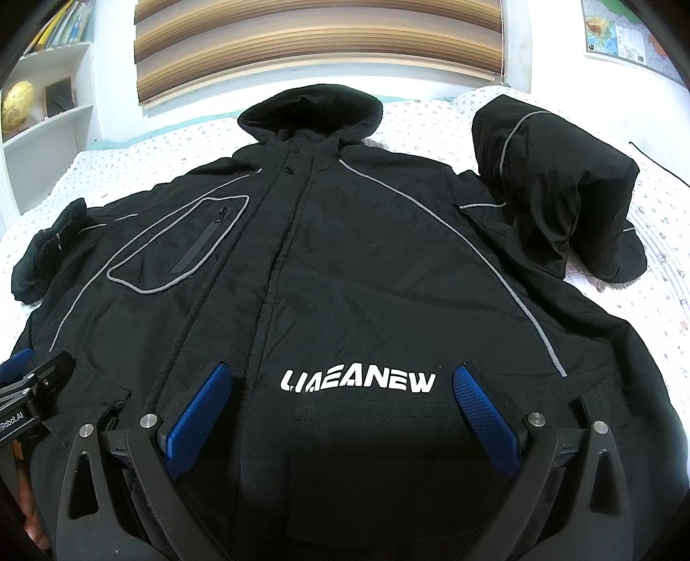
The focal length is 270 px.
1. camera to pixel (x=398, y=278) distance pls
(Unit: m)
0.179
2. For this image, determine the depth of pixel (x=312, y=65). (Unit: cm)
64.4
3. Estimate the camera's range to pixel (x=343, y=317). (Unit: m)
0.153
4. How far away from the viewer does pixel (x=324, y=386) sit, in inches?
4.6
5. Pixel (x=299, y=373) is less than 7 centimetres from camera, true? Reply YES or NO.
NO
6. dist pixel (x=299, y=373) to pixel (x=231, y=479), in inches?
2.5
